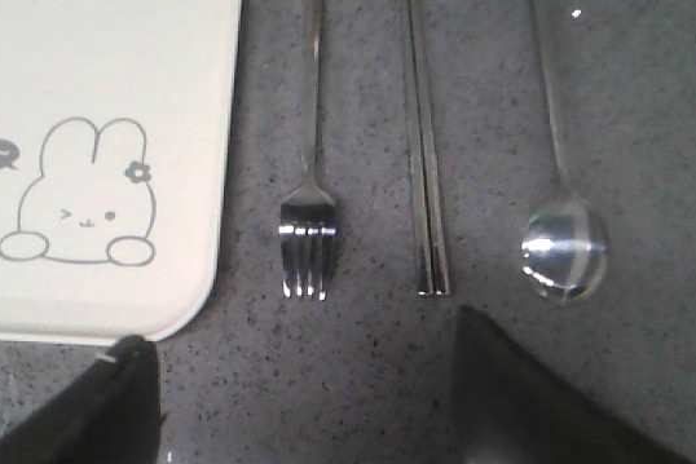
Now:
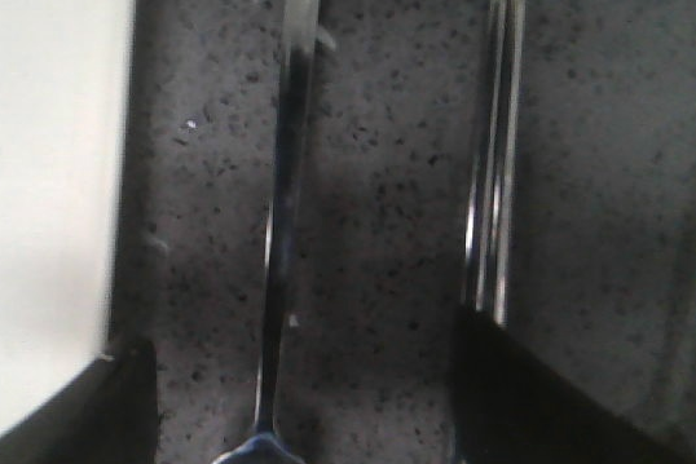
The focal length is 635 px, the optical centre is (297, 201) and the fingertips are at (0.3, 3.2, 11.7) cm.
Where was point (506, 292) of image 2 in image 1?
[434, 130]
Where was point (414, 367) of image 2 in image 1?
[389, 171]
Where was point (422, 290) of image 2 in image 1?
[389, 133]
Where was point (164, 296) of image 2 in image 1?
[253, 141]
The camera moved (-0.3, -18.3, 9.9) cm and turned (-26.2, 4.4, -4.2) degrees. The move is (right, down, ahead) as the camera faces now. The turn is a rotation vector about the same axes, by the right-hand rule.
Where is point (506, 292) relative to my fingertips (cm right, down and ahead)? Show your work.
In image 1: (434, 130)
Lens distortion: small
With the camera's turn undone = (434, 130) rotated by (26.2, -4.4, 4.2) degrees = (419, -189)
Shift in y = -189 − 292 = -481 px
Pixels from centre = -189 − 201 = -390 px
Depth = (focal length × move down − pixels from centre × move ahead) / shift = (635 × (-18.3) − (-390) × 9.9) / (-481) = (-11620.5 − (-3861)) / (-481) = -7759.5 / (-481) = 16.1 cm
Right of the camera = (x − centre x) × depth / focal length = (506 − 297) × 16.1 / 635 = 5.3 cm
Down from the camera = (y − centre y) × depth / focal length = (292 − 201) × 16.1 / 635 = 2.3 cm
Offset = (right, down, depth) − fingertips = (5.3, 2.3, 16.1) − (0.3, 3.2, 11.7) = (5.0, -0.9, 4.4) cm
If I closed now, would that point be between the fingertips? no
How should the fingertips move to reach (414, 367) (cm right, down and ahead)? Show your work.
In image 1: (389, 171)
Lens distortion: small
With the camera's turn undone = (389, 171) rotated by (26.2, -4.4, 4.2) degrees = (362, -141)
Shift in y = -141 − 367 = -508 px
Pixels from centre = -141 − 201 = -342 px
Depth = (focal length × move down − pixels from centre × move ahead) / shift = (635 × (-18.3) − (-342) × 9.9) / (-508) = (-11620.5 − (-3385.8)) / (-508) = -8234.7 / (-508) = 16.2 cm
Right of the camera = (x − centre x) × depth / focal length = (414 − 297) × 16.2 / 635 = 3.0 cm
Down from the camera = (y − centre y) × depth / focal length = (367 − 201) × 16.2 / 635 = 4.2 cm
Offset = (right, down, depth) − fingertips = (3.0, 4.2, 16.2) − (0.3, 3.2, 11.7) = (2.7, 1.0, 4.5) cm
If I closed now, would that point be between the fingertips? no
